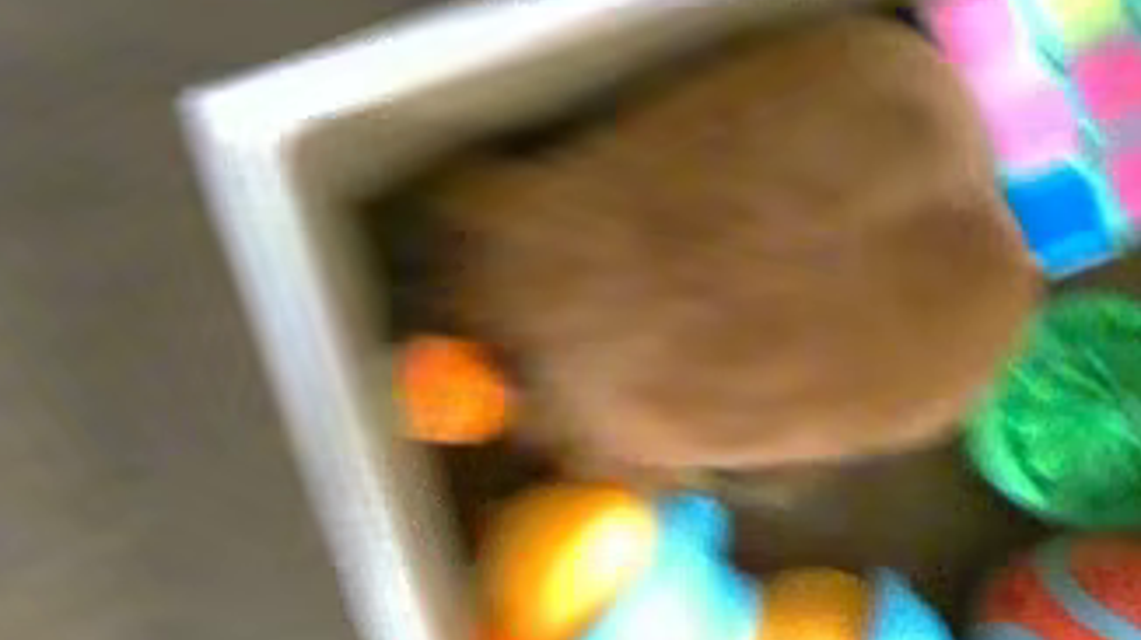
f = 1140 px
<question>Poking the multicoloured cube at (1086, 29) so it drifts away from the brown plush bear at (743, 278): right or left side, as the camera sees it?
A. left B. right</question>
<answer>A</answer>
<question>Looking through the back of a transparency of this image, is the brown plush bear at (743, 278) on the right or left of the multicoloured cube at (1086, 29)?
A. left B. right</question>
<answer>B</answer>
